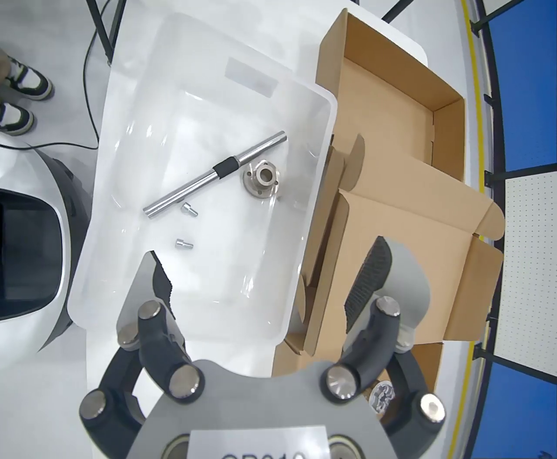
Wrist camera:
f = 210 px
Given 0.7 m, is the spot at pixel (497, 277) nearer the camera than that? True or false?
true
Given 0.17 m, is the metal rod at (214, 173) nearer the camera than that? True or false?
false
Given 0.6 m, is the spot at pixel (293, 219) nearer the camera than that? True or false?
true
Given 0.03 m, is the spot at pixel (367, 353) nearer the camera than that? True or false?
false
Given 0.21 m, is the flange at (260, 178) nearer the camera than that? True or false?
false
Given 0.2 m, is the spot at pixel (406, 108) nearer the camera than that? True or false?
false
